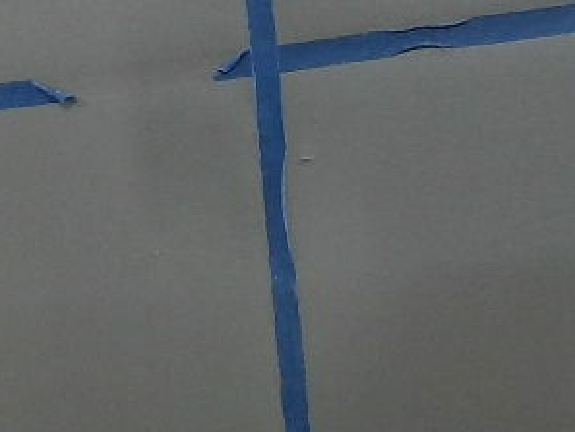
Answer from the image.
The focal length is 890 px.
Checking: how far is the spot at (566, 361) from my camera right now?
300mm
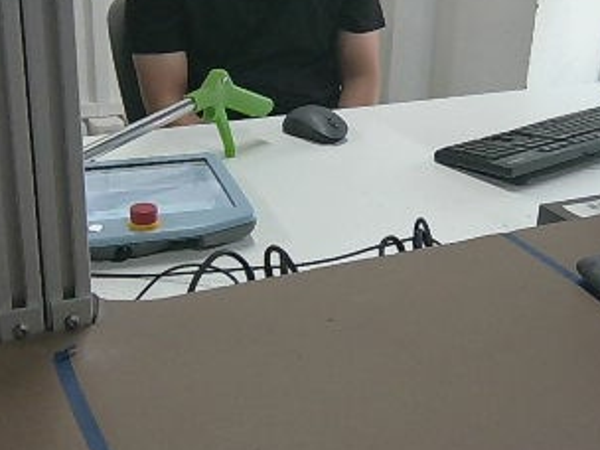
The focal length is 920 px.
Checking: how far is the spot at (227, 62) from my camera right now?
1723mm
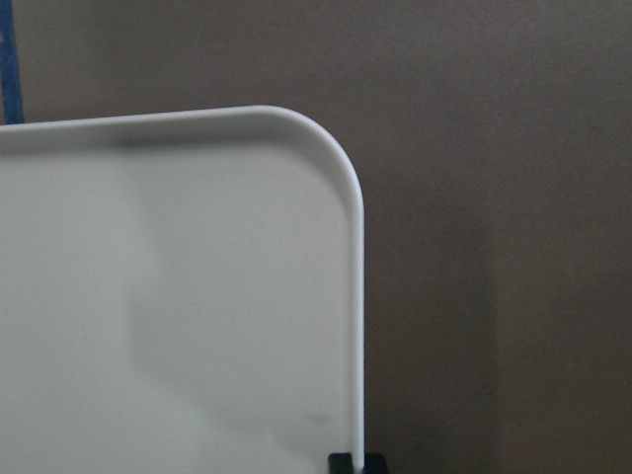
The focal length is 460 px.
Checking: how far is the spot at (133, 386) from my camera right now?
183mm
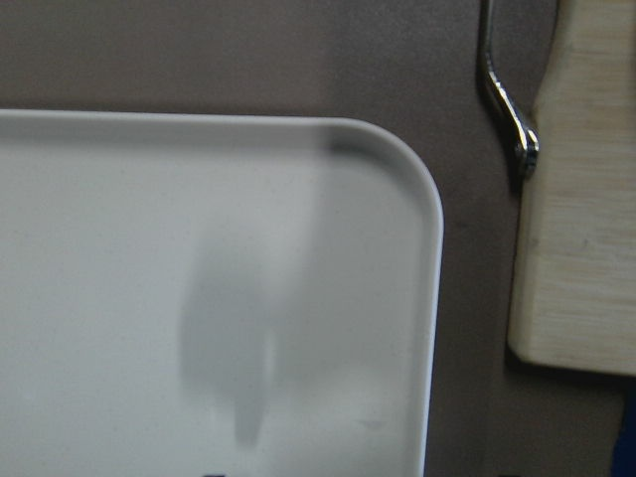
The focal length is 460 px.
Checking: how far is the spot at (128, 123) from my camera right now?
174mm
